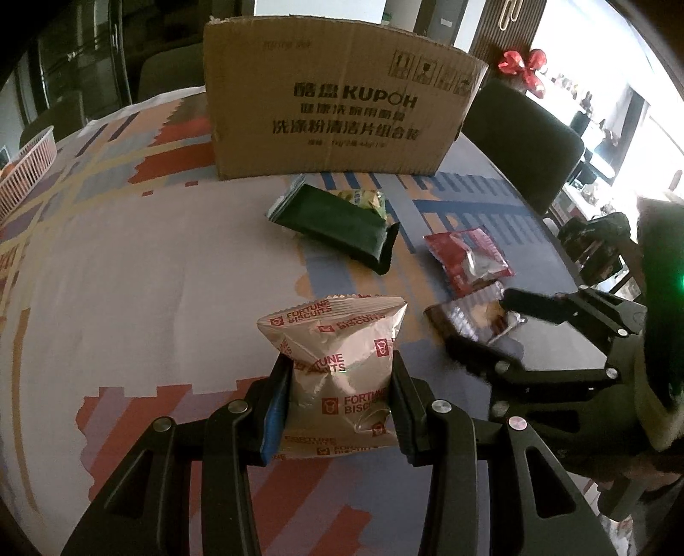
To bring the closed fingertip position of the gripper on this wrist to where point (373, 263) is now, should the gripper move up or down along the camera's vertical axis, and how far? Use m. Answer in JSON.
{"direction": "up", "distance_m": 0.054}

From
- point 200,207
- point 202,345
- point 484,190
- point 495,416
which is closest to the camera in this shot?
point 495,416

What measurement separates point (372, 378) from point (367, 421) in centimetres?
1.8

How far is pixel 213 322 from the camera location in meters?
0.148

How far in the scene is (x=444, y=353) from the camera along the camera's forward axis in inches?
6.29

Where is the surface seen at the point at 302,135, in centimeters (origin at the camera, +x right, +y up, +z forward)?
(-3.0, 13.1, 19.3)

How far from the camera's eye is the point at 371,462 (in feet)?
0.395

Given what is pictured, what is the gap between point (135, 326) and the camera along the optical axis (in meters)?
0.136

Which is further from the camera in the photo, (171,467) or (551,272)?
(551,272)

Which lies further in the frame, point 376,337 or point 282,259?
point 282,259

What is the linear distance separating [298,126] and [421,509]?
0.927 ft

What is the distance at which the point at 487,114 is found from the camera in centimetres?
54.2

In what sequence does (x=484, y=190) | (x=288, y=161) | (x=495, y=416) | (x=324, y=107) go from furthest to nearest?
(x=484, y=190), (x=288, y=161), (x=324, y=107), (x=495, y=416)

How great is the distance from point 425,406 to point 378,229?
139mm

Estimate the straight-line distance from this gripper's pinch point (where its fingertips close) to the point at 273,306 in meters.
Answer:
0.056

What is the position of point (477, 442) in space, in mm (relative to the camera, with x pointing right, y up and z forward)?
(43, -47, 64)

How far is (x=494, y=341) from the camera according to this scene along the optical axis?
0.532ft

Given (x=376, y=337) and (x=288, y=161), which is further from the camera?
(x=288, y=161)

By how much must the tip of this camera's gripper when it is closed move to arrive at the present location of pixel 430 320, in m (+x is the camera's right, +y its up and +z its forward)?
(0.063, 0.015, 0.040)

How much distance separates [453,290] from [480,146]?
26.35 inches

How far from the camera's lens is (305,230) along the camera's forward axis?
17.1cm

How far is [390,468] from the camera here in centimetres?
11.9

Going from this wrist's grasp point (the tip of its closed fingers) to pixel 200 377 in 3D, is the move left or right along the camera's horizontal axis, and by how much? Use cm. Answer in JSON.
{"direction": "left", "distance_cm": 7.9}

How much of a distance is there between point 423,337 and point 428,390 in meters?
0.078

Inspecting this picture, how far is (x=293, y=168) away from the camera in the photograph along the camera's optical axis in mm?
224

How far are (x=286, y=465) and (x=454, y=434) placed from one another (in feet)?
0.307

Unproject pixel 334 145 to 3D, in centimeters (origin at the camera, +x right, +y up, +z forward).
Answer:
(-0.4, 12.9, 20.9)
